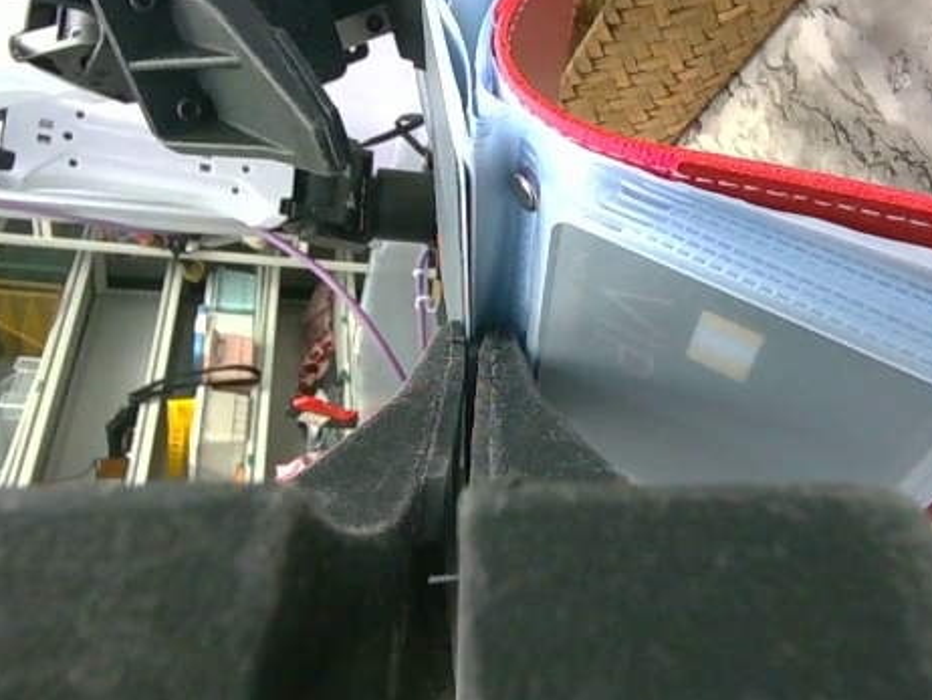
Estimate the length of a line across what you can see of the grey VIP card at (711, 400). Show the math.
Real size: about 5.8 cm
Opposite edges: (540, 325), (898, 483)
Size in the image = sqrt((898 - 540)^2 + (483 - 325)^2) = 391 px
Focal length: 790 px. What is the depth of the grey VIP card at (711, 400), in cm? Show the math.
Depth = focal length * real size / size in the image = 790 * 5.8 / 391 = 11.7 cm
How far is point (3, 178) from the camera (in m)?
0.503
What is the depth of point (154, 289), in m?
3.015
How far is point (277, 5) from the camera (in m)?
0.223
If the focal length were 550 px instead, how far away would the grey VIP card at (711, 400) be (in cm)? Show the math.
Depth = focal length * real size / size in the image = 550 * 5.8 / 391 = 8.2 cm
